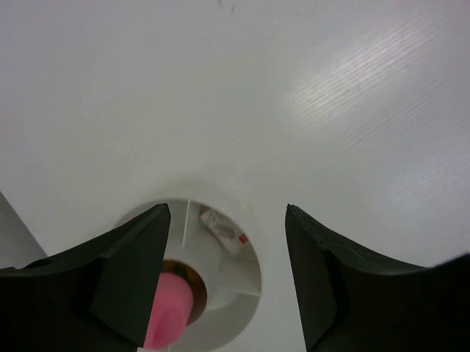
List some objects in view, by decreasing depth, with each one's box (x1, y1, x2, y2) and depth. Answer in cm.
1. small white packet: [200, 209, 249, 254]; 29.4 cm
2. white round divided container: [159, 199, 261, 352]; 25.3 cm
3. pink plastic object: [144, 273, 193, 349]; 19.6 cm

